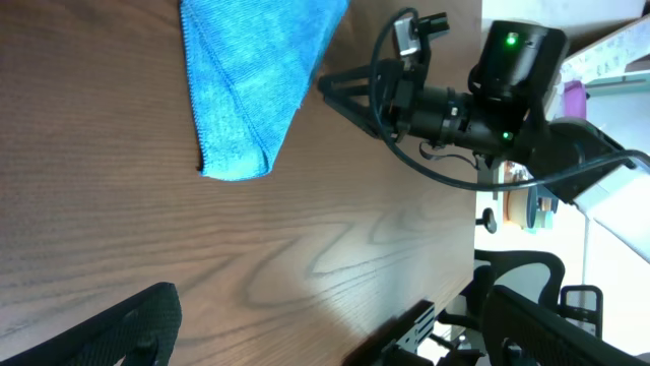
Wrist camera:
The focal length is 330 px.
Query: Vertically, in the tool's frame, how far is it from the tool tip's line to the cloth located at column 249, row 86, in millimeters? Tell me briefly.
Result: Target offset 19 millimetres up.
Query: Left/right offset of the cloth with respect to the end effector, in millimeters? Tell me briefly.
Result: 72 millimetres left or so.
Query: how far do I still have to push forward to be even with the cloth
Answer in millimeters. Tell me briefly.
Result: Approx. 242 millimetres.
